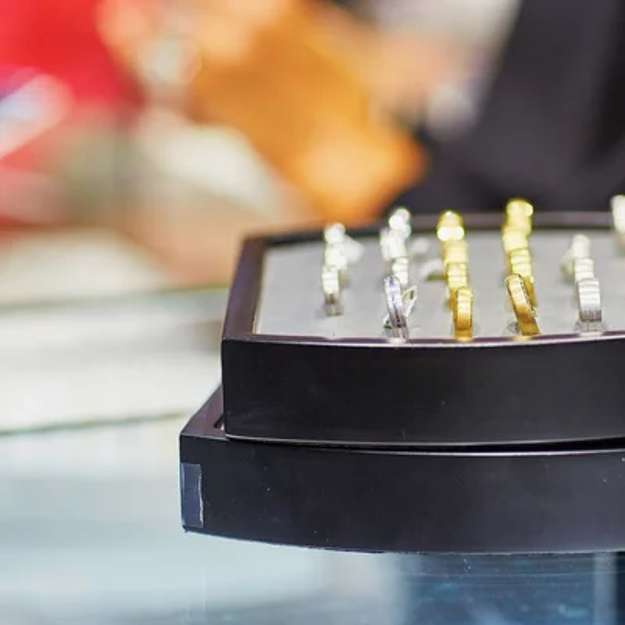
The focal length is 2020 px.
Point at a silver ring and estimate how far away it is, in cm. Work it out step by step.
Pixel: (396, 308)
Opposite edges: (389, 275), (400, 338)
Apparent span = √((400 - 389)² + (338 - 275)²) = 64 px
True span ≈ 1.7 cm
Depth = focal length · true span / apparent span = 2020 · 1.7 / 64 = 53.7 cm
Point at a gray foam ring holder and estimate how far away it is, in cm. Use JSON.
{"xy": [488, 286], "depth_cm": 61.7}
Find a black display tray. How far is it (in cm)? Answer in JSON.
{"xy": [503, 367], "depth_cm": 52.5}
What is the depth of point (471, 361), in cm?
52.5
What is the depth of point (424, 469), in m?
0.538
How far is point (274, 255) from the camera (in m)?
0.665
